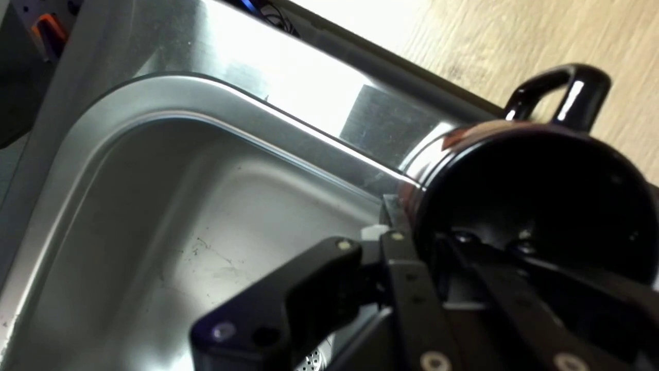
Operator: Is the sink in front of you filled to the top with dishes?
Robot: No, it isn't.
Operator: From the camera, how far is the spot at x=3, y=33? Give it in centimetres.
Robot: 45.3 cm
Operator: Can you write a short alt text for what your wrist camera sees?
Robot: A black robot gripper at a dark mug tipped on its side on the edge of a metal sink.
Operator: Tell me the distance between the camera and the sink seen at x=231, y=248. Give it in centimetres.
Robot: 42.3 cm
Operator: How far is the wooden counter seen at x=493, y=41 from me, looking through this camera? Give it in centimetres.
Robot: 22.7 cm
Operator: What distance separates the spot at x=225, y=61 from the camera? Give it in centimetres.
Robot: 26.1 cm
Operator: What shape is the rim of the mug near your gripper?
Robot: The mug's rim is round.
